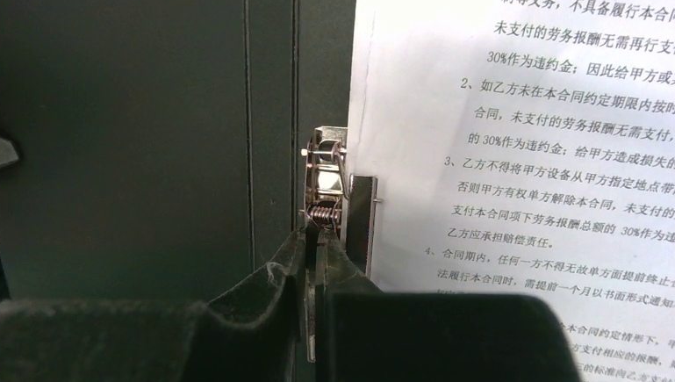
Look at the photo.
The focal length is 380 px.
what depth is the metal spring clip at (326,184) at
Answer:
~15.0 cm
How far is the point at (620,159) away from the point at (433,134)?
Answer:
~7.5 cm
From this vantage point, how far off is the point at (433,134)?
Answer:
~15.7 cm
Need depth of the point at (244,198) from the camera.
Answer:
~19.1 cm
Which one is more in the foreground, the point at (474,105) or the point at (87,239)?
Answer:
The point at (474,105)
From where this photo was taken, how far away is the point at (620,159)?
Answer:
~15.4 cm
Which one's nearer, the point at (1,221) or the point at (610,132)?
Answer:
The point at (610,132)
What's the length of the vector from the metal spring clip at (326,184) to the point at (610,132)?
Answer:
~11.4 cm
